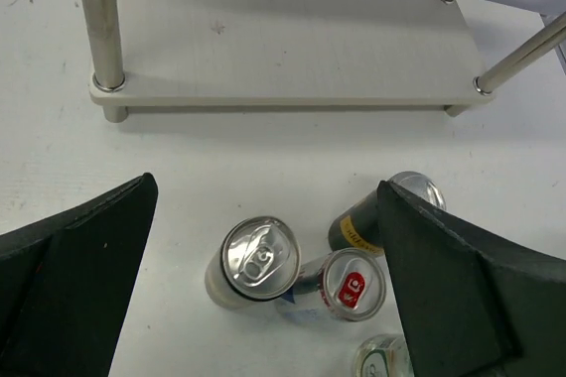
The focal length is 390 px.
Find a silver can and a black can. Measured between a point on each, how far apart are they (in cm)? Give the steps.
Silver can: at (254, 267), depth: about 25.4 cm
Black can: at (353, 228), depth: about 37.1 cm
Gap across the image: about 8.7 cm
Depth gap = 37.1 - 25.4 = 11.7 cm
Total distance = sqrt(gap across the image^2 + depth gap^2) = sqrt(8.7^2 + 11.7^2) = 14.6 cm
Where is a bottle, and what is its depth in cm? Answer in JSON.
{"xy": [382, 356], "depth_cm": 34.7}
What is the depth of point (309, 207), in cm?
44.2
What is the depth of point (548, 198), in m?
0.557
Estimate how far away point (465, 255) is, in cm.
8.0
